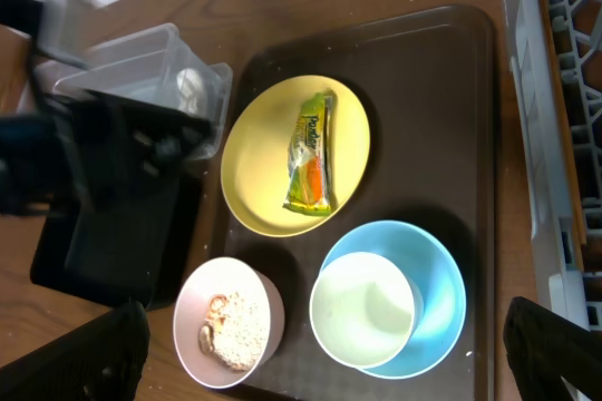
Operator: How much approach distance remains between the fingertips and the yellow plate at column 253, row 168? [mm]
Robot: Looks like 334 mm.
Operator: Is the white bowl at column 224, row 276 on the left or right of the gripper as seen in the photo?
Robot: Left.
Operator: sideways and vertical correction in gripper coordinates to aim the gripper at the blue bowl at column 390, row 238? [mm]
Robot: In the tool frame, pointing the fingers straight at the blue bowl at column 390, row 238 calls for a shift of 61 mm to the right and 90 mm down.
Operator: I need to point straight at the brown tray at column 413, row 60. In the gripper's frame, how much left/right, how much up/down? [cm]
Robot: To line the gripper up with the brown tray at column 413, row 60 in its own frame, it should move 9.6 cm to the right and 4.6 cm up.
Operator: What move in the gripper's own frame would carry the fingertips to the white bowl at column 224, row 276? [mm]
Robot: In the gripper's own frame, the offset from the fingertips to the white bowl at column 224, row 276 is 100 mm to the left, 160 mm down and 238 mm forward.
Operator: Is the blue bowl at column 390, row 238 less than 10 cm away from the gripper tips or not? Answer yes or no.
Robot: No
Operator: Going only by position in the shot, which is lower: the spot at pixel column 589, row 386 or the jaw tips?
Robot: In the shot, the spot at pixel column 589, row 386 appears lower than the jaw tips.
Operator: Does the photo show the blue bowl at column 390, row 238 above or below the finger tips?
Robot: In the photo, the blue bowl at column 390, row 238 is above the finger tips.
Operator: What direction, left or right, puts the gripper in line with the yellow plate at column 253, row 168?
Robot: Left for the yellow plate at column 253, row 168.
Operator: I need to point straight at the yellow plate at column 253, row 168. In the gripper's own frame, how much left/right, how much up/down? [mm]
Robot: The gripper should go 80 mm to the left and 75 mm down.
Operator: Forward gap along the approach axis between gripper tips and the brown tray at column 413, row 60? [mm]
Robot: 329 mm in the pointing direction.
